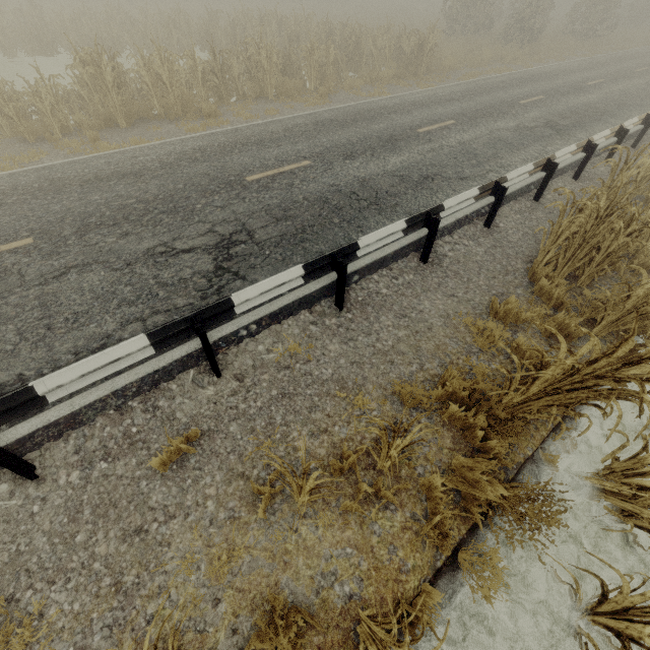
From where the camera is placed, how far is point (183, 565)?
282 cm

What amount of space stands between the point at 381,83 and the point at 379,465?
1704 cm

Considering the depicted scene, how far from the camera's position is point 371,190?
23.7 feet

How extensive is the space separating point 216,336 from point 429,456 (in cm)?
304

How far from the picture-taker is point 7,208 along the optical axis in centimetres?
618

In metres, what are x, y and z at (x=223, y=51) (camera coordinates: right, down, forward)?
(-3.53, -9.57, 11.36)

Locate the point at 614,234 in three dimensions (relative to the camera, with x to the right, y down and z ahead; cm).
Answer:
(441, -138, 494)

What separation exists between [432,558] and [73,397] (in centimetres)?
419

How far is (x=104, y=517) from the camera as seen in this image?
3102 mm

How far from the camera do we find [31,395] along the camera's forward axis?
3002mm

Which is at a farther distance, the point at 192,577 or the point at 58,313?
the point at 58,313

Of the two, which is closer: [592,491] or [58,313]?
[592,491]

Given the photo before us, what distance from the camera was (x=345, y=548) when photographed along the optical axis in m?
3.01

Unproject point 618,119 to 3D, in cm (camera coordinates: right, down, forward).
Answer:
(1049, -737, 1164)

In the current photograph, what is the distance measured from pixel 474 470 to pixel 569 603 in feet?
4.98

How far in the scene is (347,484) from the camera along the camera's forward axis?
3371 millimetres

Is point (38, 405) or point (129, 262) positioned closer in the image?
point (38, 405)

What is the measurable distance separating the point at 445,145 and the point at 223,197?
21.2 feet

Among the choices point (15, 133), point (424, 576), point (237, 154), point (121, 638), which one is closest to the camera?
point (121, 638)

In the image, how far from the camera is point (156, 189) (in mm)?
6863

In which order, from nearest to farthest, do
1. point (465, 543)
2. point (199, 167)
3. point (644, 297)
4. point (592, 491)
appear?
point (465, 543)
point (592, 491)
point (644, 297)
point (199, 167)

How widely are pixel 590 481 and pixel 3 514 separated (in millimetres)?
6155

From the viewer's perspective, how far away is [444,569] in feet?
10.2
